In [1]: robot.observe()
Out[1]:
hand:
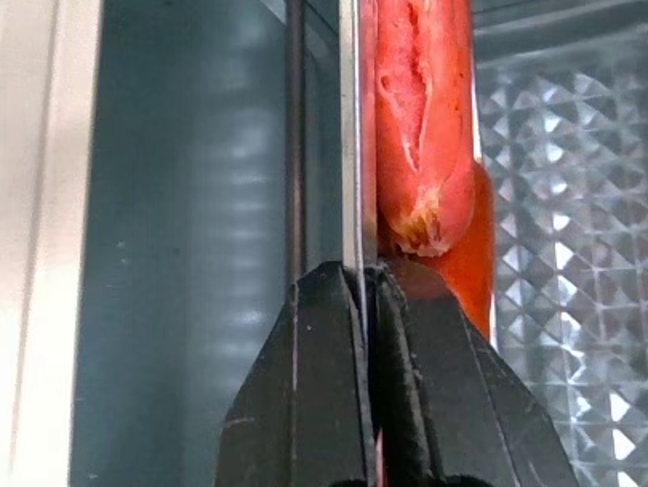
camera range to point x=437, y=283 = 8.2cm
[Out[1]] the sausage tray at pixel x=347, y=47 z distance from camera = 9.6cm
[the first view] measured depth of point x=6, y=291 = 12.5cm
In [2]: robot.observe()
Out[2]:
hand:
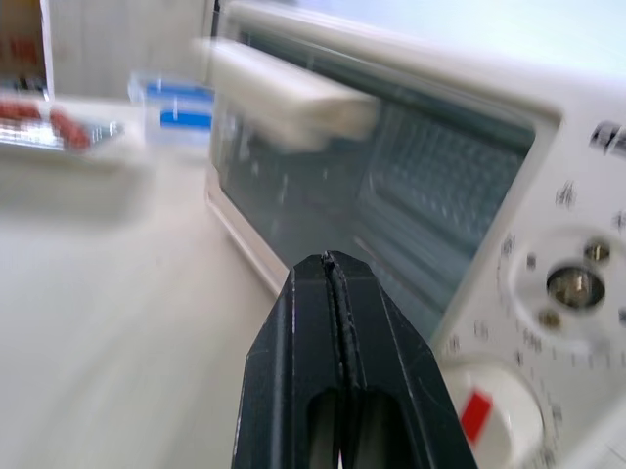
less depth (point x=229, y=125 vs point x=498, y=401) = point x=498, y=401
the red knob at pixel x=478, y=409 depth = 15.6cm
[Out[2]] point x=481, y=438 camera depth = 15.5cm
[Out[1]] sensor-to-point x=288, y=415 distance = 6.4cm
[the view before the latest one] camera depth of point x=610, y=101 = 26.8cm
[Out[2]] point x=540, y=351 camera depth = 14.1cm
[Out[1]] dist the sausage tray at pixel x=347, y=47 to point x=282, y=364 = 5.1cm
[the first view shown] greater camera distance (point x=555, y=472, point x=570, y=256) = point x=570, y=256
